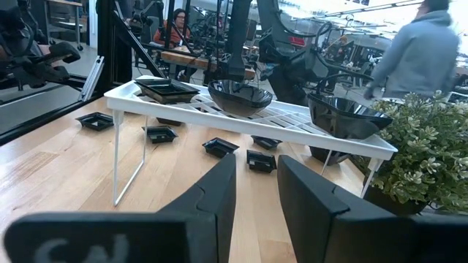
the rounded black dish at pixel <241, 98> offset from gripper (L/R): Left: 3 mm.
fingers to the rounded black dish at pixel <241, 98> forward along the gripper's pointing direction: 161 mm.
sideways alignment to the square black plate at pixel <260, 161>: Right: 42 mm.
